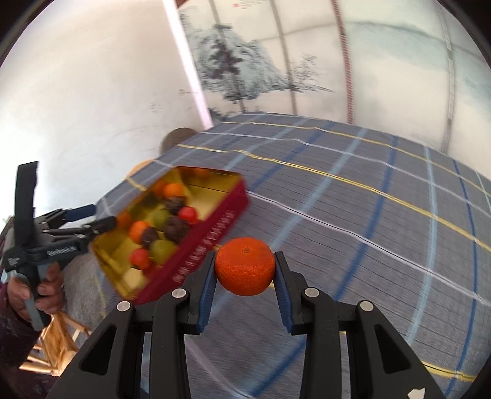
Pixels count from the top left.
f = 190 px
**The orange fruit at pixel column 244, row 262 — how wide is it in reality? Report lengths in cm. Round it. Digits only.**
3

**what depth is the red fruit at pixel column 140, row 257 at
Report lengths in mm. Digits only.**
232

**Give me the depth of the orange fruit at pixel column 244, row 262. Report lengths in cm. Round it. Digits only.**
10

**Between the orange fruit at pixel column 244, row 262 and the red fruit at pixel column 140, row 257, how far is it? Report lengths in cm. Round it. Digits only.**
20

